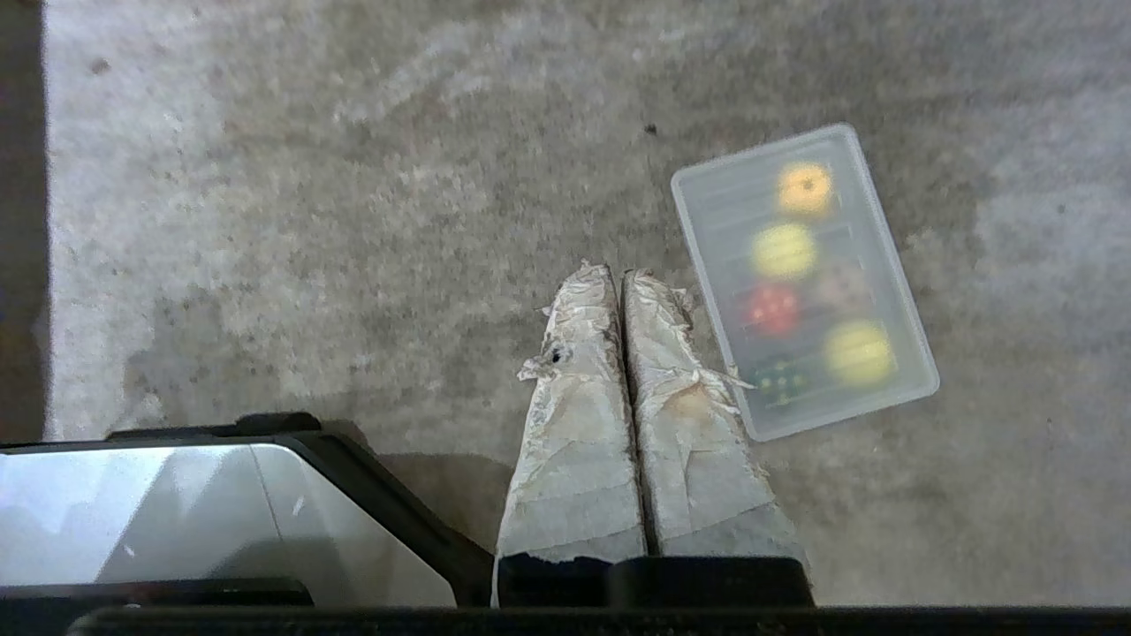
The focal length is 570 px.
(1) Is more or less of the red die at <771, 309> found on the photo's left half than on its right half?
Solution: Less
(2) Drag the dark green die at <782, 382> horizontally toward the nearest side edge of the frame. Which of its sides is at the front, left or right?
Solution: Right
